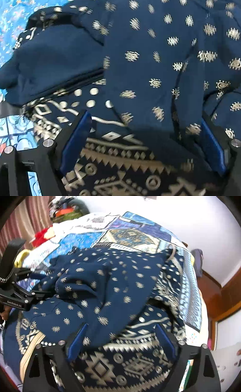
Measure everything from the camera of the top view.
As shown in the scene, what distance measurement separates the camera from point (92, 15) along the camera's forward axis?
0.177m

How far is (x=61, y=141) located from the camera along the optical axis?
9.0cm

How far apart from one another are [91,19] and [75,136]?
14.9 cm

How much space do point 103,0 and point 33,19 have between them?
0.127m

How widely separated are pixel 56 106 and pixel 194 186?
0.156 metres

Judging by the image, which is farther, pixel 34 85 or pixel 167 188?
pixel 34 85

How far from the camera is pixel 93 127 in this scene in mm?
147

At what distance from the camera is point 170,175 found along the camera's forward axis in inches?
4.06

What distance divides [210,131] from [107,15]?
167mm

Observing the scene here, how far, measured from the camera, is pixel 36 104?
0.549ft

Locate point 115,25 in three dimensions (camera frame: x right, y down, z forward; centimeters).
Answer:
(-0.6, -7.4, 14.6)

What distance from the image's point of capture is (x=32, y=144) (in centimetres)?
18.8

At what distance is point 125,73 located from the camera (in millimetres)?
136

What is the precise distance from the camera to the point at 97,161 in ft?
0.438

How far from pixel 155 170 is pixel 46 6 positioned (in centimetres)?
31.1

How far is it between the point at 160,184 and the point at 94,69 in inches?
5.25

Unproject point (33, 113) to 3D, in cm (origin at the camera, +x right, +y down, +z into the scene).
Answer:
(-10.9, 2.3, 16.8)

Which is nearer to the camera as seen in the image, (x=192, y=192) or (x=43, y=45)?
(x=192, y=192)

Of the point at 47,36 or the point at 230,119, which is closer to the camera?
the point at 230,119

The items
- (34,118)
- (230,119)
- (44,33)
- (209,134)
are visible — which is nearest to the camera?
(209,134)

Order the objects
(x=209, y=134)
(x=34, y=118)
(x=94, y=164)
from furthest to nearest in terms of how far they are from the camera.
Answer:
(x=34, y=118), (x=94, y=164), (x=209, y=134)

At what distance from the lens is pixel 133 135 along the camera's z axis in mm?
129

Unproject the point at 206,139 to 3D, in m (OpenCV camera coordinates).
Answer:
(0.049, 0.027, 0.078)
